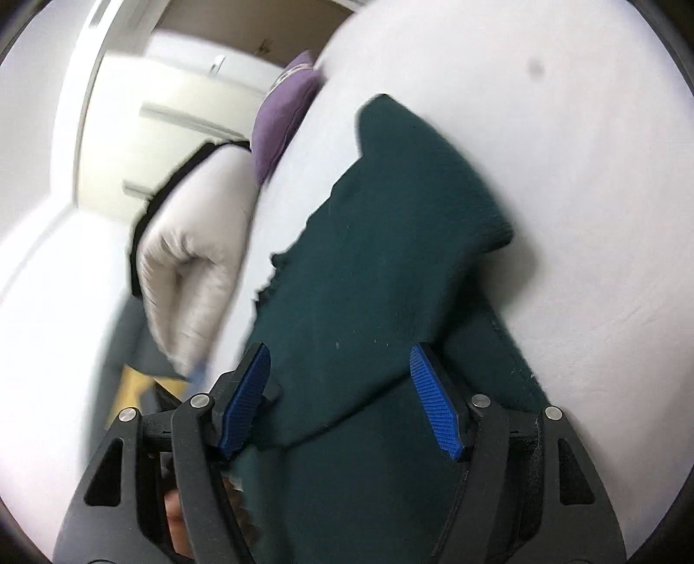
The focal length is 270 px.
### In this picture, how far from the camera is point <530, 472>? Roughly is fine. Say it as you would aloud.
five centimetres

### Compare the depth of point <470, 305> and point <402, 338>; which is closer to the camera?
point <470, 305>

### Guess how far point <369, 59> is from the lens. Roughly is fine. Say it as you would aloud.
thirty-four centimetres

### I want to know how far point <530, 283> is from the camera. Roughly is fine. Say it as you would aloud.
ten centimetres

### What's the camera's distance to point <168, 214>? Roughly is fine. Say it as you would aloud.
sixty-seven centimetres

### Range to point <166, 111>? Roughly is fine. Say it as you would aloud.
one hundred forty-five centimetres

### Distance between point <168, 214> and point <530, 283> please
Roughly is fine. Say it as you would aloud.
eighty-six centimetres

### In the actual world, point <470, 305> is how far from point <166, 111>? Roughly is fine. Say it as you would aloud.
two hundred thirty-seven centimetres

